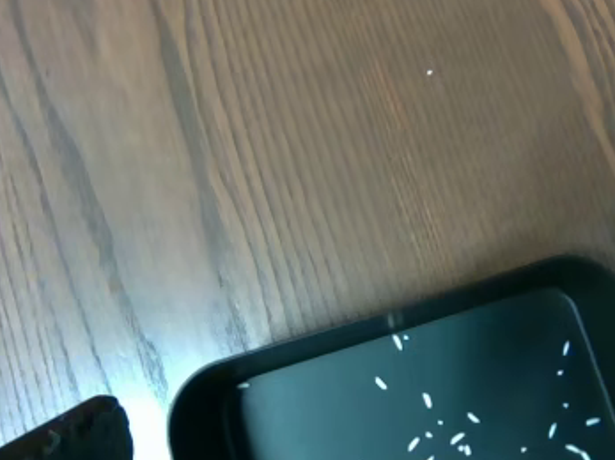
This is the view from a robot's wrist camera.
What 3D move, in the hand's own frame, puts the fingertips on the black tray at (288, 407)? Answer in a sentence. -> Move the gripper 5 centimeters left, 12 centimeters down and 12 centimeters forward.
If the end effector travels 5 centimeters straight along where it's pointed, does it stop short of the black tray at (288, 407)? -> yes
